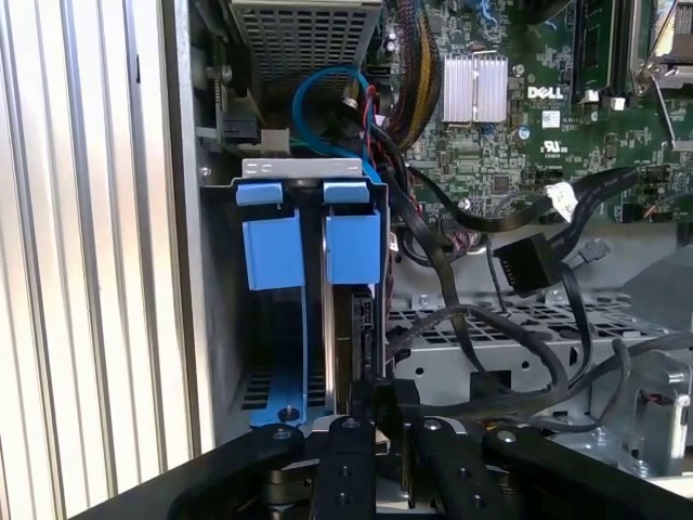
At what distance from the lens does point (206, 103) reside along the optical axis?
16.1 centimetres

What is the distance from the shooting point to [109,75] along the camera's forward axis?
29.3 cm

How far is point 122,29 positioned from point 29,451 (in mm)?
316

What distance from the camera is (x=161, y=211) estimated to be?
1.016 feet

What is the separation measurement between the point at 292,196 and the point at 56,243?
0.232m

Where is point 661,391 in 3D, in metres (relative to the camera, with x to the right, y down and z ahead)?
(0.140, 0.057, 0.189)

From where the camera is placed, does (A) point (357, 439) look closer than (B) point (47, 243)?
Yes

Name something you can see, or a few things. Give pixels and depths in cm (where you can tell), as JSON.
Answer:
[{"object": "perforated plate", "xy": [545, 324], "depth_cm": 27.2}, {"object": "loose black connector", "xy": [525, 265], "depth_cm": 11.4}, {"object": "disk", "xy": [349, 326], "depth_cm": 17.3}, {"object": "blue cable", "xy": [298, 109]}]

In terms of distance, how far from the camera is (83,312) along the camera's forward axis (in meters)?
0.313

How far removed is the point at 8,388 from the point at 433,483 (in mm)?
353

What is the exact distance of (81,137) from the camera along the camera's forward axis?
296 millimetres

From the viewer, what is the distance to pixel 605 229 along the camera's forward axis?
1.059 feet

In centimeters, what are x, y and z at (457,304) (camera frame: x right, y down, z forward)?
(5.6, 2.0, 21.9)

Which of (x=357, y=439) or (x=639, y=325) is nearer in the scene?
(x=357, y=439)

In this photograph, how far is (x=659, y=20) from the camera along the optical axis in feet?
0.973

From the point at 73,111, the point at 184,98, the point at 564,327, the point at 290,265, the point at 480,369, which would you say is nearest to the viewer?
the point at 184,98

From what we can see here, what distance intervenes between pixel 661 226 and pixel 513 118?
0.150 metres

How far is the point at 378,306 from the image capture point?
0.174 metres
